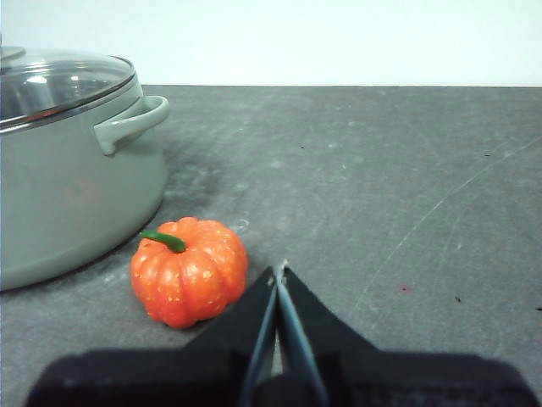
the pumpkin width (real): 80 mm
the pumpkin depth value: 251 mm
